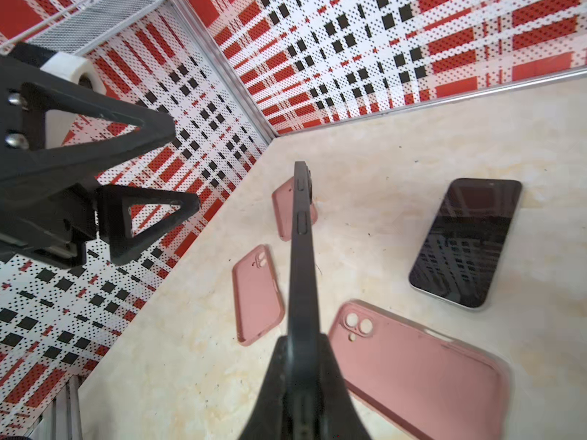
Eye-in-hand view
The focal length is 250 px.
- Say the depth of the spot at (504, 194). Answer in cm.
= 25.0
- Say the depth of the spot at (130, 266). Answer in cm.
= 59.7
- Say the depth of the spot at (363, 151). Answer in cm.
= 45.5
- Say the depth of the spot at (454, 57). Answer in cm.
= 41.1
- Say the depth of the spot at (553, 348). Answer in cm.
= 17.6
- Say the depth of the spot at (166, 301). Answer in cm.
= 52.1
